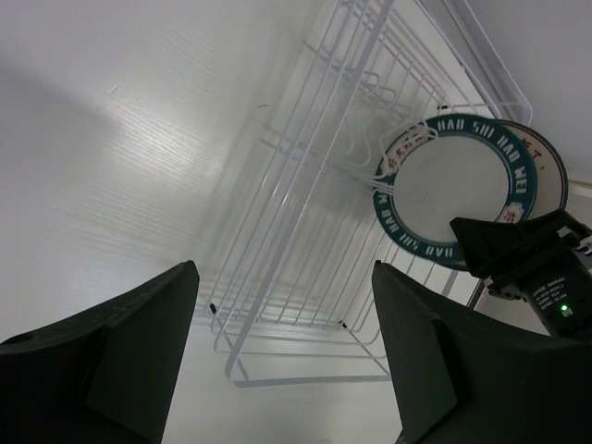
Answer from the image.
The scene depth at pixel [425, 15] is 463 mm.
In camera coordinates, pixel [533, 169] has a depth of 410 mm.
Pixel [461, 209] is at a depth of 445 mm.
The camera is separated from pixel [408, 361] by 102 mm.
From the lens, pixel [164, 33] is about 293 mm away.
Seen from the camera, of pixel [78, 326] and pixel [95, 188] the further one is pixel [95, 188].
